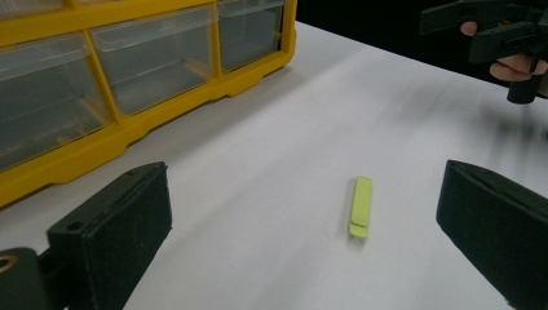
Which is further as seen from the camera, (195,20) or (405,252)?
(195,20)

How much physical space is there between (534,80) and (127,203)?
0.387 meters

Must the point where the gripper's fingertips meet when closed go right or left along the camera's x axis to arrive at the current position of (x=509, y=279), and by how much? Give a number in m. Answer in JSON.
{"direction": "right", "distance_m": 0.047}

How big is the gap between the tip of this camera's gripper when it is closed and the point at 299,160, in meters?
0.156

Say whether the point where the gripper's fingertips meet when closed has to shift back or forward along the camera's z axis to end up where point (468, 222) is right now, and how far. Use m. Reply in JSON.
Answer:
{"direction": "back", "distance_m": 0.035}

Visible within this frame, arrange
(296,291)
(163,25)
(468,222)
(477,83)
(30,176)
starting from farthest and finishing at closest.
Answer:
(477,83) > (163,25) > (30,176) > (296,291) > (468,222)

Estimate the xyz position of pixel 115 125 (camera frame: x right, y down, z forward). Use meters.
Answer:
(-0.141, -0.026, 0.248)

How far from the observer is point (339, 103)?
1.146 feet

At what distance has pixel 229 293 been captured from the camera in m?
0.175

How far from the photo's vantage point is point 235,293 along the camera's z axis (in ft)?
0.575

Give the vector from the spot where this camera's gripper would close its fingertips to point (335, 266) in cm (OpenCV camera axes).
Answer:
(3.2, 6.9, 7.9)

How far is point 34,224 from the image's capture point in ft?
0.660

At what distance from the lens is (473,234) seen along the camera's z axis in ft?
0.253

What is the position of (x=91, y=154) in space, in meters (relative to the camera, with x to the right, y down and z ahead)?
(-0.152, -0.001, 0.232)

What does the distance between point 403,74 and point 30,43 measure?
0.430 metres

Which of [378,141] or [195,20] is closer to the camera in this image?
[195,20]

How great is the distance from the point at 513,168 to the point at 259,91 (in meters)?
0.289

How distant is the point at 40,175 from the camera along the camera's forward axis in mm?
208

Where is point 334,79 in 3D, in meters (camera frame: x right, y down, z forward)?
(0.085, -0.107, 0.397)

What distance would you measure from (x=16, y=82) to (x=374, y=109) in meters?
0.335

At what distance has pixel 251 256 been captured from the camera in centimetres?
19.4

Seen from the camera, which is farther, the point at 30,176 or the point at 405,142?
the point at 405,142

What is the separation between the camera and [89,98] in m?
0.223

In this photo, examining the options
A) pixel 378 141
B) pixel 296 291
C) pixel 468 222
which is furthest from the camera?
pixel 378 141

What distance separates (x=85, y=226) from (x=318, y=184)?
0.682 feet

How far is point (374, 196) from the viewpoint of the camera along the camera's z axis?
0.241m

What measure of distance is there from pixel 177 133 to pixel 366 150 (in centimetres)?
19.3
